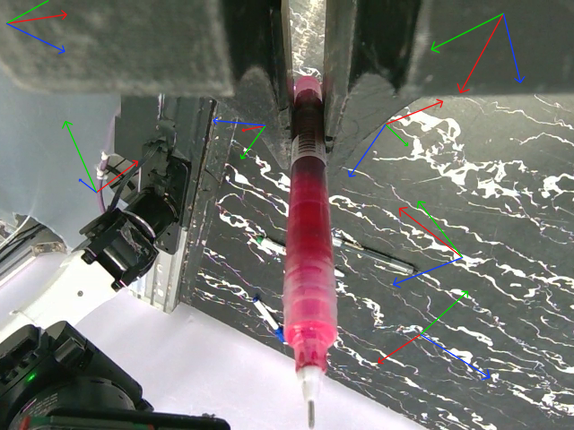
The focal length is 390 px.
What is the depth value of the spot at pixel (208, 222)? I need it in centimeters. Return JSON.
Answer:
{"value_cm": 57.6}
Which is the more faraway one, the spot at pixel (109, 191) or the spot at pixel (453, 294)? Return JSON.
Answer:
{"value": "spot at pixel (109, 191)"}
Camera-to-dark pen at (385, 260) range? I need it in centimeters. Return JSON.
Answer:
{"value_cm": 48.8}
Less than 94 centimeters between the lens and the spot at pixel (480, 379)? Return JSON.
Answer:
{"value": true}
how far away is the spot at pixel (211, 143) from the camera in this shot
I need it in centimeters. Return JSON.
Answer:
{"value_cm": 48.3}
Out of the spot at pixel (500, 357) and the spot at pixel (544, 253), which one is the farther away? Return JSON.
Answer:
{"value": "spot at pixel (500, 357)"}
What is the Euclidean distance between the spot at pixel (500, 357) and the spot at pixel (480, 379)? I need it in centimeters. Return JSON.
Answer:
{"value_cm": 6.6}
